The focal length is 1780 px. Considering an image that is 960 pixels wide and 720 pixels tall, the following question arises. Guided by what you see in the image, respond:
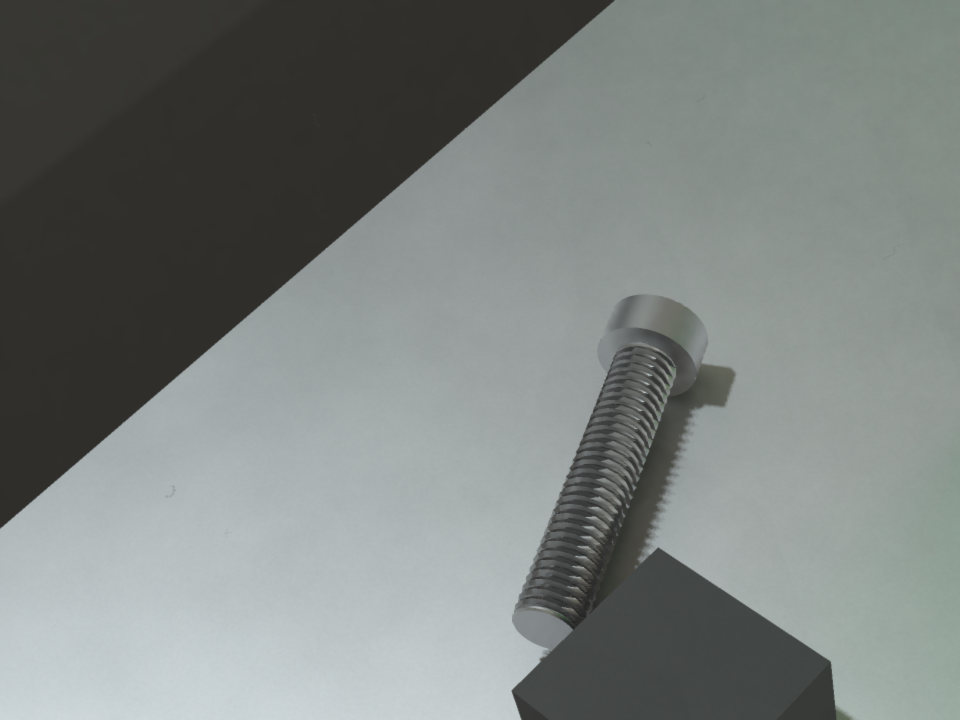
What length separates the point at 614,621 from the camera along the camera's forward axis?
36.7 centimetres

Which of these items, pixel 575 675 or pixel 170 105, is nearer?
pixel 575 675

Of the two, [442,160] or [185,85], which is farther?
[185,85]

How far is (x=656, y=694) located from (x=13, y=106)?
0.455 meters

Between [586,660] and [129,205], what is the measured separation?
47.1cm

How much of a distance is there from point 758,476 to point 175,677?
142mm

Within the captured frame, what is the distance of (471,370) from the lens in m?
0.456

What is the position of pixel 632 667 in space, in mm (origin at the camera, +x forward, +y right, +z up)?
(359, 31, -62)

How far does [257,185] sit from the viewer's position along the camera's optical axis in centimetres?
83.3

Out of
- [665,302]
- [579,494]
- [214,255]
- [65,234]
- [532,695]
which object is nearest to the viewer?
[532,695]

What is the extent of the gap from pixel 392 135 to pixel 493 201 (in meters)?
0.400

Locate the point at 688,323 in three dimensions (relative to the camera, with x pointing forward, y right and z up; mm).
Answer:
(424, 50, 9)

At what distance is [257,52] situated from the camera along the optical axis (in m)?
0.799

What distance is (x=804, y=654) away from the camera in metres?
0.353

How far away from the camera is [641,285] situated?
46.4cm

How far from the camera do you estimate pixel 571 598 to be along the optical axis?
381mm

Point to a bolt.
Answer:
[609,460]

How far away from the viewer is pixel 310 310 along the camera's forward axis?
0.482 m
